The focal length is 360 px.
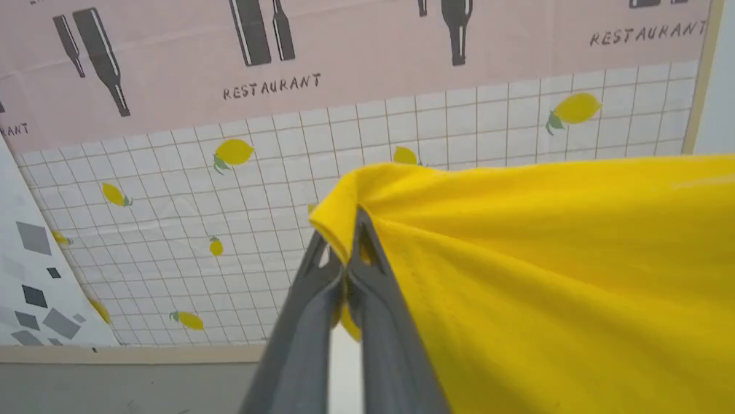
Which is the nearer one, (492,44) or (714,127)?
(492,44)

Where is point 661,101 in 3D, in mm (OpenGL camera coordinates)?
(477, 172, -608)

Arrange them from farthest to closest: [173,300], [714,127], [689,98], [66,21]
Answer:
1. [173,300]
2. [714,127]
3. [689,98]
4. [66,21]

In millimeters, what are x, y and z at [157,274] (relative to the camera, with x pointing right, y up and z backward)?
(-479, -155, -770)

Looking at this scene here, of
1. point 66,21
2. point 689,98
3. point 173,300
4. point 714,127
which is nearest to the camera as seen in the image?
point 66,21

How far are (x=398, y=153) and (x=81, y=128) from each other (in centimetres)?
59.9

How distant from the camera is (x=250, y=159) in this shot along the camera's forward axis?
64.6 cm

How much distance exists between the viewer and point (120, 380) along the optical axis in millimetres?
888

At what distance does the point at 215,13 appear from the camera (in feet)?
1.746

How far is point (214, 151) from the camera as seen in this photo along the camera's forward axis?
637mm

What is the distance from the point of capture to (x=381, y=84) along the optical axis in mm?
591

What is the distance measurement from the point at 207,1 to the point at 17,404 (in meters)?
1.144

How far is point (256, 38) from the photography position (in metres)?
0.552

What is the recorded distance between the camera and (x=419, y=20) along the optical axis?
1.802 feet

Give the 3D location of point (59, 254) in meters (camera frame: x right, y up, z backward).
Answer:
(-0.708, -0.111, -0.740)

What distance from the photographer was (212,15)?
53.3 centimetres

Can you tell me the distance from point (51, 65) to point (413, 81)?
63.8 centimetres

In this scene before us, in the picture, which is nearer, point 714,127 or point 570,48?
point 570,48

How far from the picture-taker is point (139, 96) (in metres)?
0.588

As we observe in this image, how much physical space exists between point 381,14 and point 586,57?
32.9 cm

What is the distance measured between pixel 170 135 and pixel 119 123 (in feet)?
0.323

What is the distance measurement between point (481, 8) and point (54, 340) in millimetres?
1274
